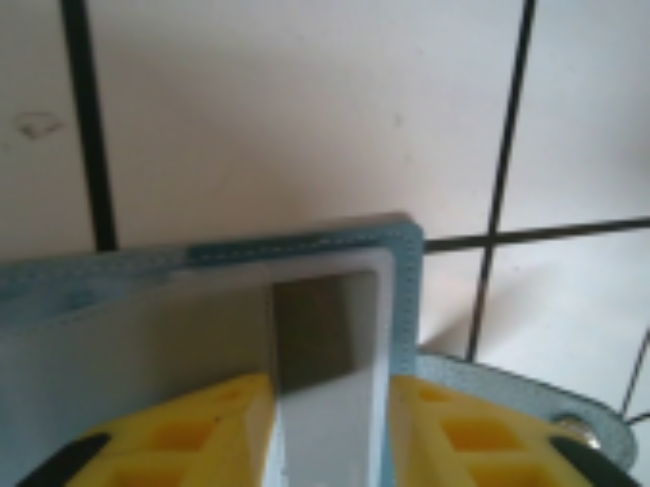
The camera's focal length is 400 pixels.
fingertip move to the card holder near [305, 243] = 0.6 cm to the left; 3.1 cm up; 1.5 cm forward
